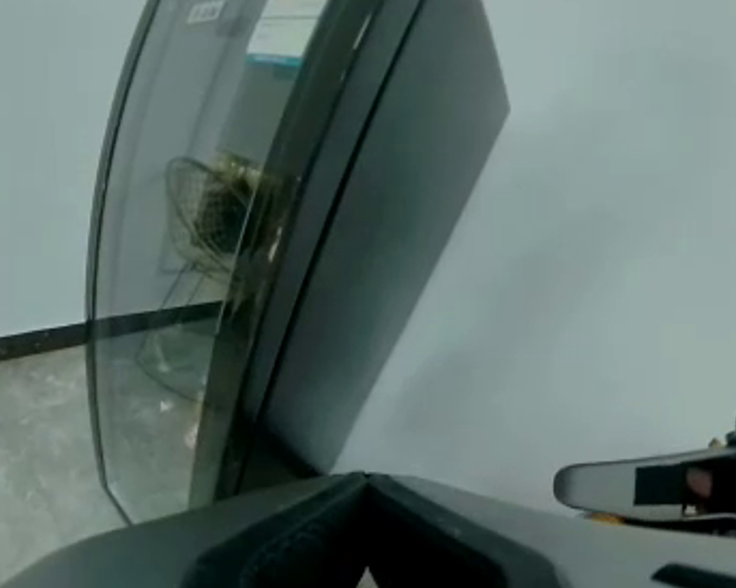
Between the spot at pixel 543,348 and the spot at pixel 213,262, the lens is nearest to the spot at pixel 213,262.
The distance of the spot at pixel 548,226 from the spot at pixel 623,194 is about 13 centimetres.
The spot at pixel 550,322 is at a depth of 50 centimetres.
A straight line from the spot at pixel 591,481 to the spot at pixel 402,147 would be 28 centimetres long.
Between the spot at pixel 543,348 and the spot at pixel 213,262, the distance is 51 centimetres.
